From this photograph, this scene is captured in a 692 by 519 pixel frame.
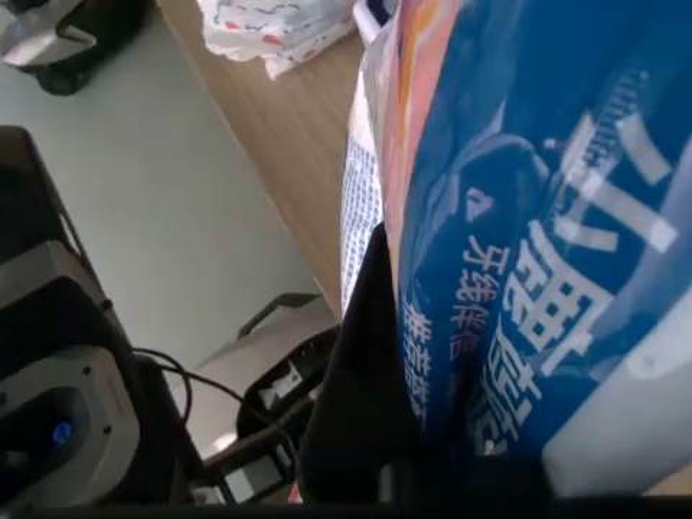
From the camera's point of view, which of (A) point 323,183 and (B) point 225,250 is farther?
(B) point 225,250

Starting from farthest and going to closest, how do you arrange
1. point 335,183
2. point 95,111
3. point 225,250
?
point 95,111 > point 225,250 > point 335,183

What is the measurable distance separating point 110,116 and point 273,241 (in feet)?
3.063

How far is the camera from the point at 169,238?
1.527 meters

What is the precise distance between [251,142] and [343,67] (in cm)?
11.5

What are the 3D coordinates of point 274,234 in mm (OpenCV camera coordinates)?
(-201, -74, 1384)

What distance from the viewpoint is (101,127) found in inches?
71.72

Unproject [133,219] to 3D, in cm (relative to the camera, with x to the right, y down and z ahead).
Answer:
(-68.9, -13.1, 160.7)

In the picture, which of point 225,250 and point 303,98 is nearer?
point 303,98

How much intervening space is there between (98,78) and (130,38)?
0.203 meters

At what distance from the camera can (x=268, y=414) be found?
0.964m

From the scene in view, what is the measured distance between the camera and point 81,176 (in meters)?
1.771

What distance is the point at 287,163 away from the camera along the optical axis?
1.456 feet

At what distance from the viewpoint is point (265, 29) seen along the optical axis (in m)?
0.442

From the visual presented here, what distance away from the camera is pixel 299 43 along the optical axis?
45.3 centimetres

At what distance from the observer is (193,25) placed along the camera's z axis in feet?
1.826

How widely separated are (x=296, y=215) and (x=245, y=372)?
0.705 meters

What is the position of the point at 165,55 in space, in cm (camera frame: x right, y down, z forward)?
(-68.0, -77.4, 184.3)

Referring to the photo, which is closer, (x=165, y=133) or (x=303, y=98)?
(x=303, y=98)

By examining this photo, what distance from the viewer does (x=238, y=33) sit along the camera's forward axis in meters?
0.458

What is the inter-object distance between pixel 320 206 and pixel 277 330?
721mm

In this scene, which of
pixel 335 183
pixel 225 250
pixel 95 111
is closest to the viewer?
pixel 335 183

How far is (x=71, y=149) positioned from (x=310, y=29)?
1.716 m
